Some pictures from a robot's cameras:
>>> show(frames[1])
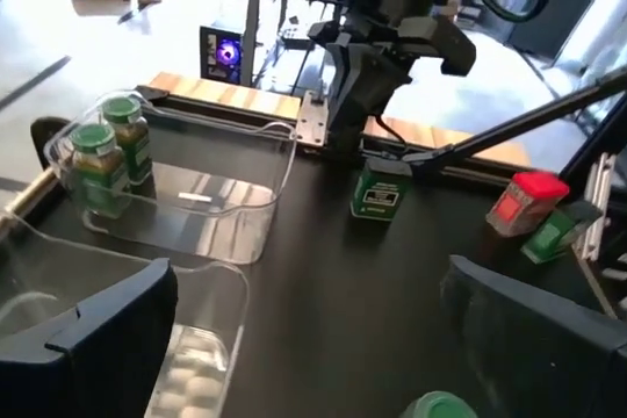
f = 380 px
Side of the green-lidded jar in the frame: left.
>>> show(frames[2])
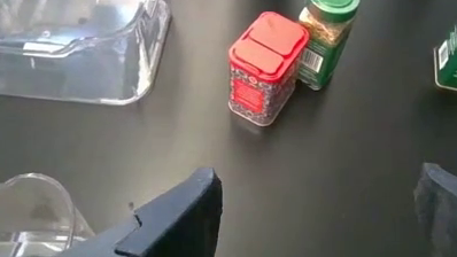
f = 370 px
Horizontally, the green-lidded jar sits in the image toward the right.
